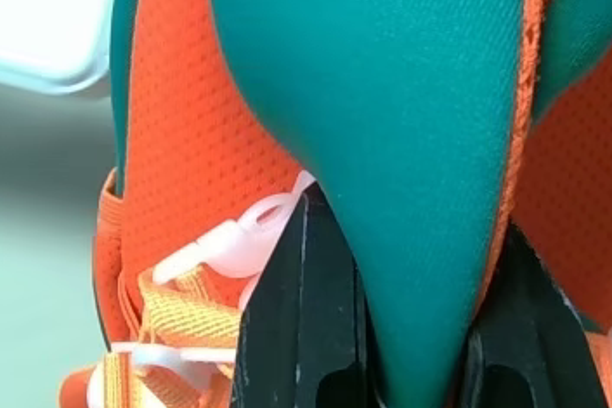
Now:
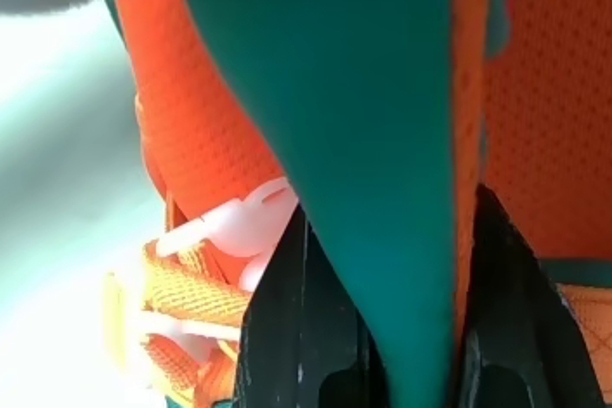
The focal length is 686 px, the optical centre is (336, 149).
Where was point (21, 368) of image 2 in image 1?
out of view
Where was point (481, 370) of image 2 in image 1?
on the gripper
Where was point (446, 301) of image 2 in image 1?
on the gripper
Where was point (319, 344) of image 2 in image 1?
on the gripper
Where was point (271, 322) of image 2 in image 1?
on the gripper
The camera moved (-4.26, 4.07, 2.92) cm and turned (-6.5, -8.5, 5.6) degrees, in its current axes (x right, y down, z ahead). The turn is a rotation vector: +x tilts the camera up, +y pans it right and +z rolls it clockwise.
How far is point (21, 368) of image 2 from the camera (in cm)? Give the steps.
In image 1: out of view, so can't triangulate
Depth by eye: about 26.1 cm
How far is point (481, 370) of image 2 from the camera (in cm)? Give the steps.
In image 1: it moves with the camera, so can't triangulate
Depth by eye: about 7.8 cm
